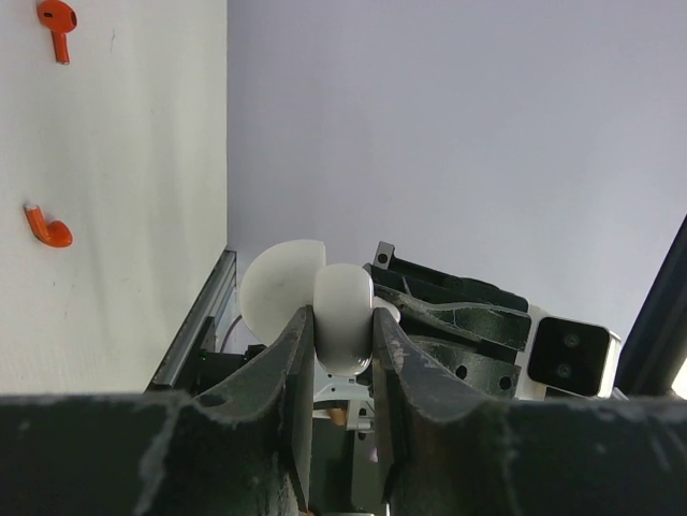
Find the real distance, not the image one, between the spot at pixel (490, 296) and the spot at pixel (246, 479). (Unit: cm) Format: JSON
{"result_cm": 21.6}
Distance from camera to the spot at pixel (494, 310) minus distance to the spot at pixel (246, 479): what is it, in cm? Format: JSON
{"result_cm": 17.2}
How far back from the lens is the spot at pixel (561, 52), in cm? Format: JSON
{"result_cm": 70.1}
